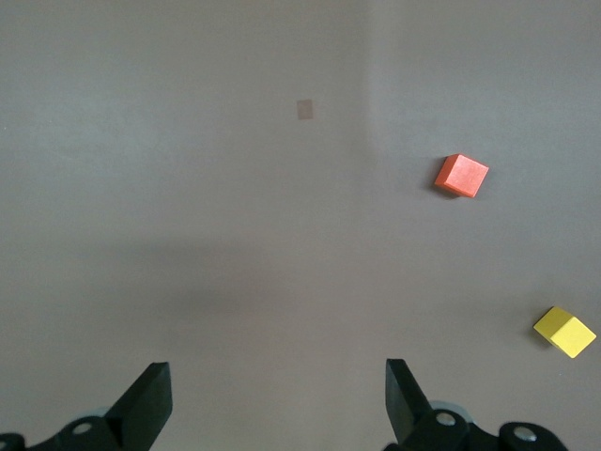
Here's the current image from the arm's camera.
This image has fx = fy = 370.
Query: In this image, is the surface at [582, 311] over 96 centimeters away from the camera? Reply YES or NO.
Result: NO
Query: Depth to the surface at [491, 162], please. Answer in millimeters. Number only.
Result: 562
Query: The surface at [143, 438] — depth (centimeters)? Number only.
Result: 12.7
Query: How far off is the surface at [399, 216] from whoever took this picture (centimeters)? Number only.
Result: 57.9
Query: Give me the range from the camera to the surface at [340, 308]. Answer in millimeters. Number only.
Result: 602
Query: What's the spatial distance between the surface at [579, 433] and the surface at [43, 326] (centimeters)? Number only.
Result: 93.6
